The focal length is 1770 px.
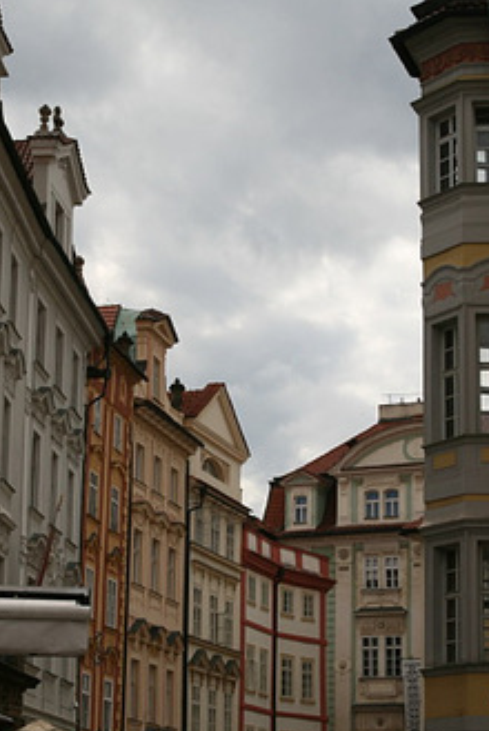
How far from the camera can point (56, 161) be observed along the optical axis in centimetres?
4136

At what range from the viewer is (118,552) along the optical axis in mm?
52530

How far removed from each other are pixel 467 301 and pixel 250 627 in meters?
47.2

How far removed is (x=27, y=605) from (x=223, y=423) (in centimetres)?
5713

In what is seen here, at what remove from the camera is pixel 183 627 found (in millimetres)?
62010

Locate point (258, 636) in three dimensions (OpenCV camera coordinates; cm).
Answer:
(61, 1150, 7483)

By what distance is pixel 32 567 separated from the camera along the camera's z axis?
3888cm

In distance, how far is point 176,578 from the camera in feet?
202

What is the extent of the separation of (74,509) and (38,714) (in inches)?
283

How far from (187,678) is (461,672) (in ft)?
121

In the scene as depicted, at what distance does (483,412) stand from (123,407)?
2766 cm

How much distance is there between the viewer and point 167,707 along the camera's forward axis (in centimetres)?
5978

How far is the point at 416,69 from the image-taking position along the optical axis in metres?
30.4

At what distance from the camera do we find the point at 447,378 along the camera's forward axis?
28.2m

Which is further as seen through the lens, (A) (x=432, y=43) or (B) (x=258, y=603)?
(B) (x=258, y=603)

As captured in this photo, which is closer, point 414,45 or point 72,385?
point 414,45

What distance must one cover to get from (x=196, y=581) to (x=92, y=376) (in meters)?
19.0

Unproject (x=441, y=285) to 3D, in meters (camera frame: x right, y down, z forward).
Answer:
(3.16, -1.28, 28.57)

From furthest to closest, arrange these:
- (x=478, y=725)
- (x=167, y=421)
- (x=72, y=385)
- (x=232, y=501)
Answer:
1. (x=232, y=501)
2. (x=167, y=421)
3. (x=72, y=385)
4. (x=478, y=725)

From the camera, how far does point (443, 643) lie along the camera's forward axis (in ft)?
89.7

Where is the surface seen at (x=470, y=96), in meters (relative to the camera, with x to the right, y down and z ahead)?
(3.65, -4.35, 28.91)

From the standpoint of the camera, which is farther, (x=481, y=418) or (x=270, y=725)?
(x=270, y=725)

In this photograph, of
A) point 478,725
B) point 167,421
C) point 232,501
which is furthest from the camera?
point 232,501
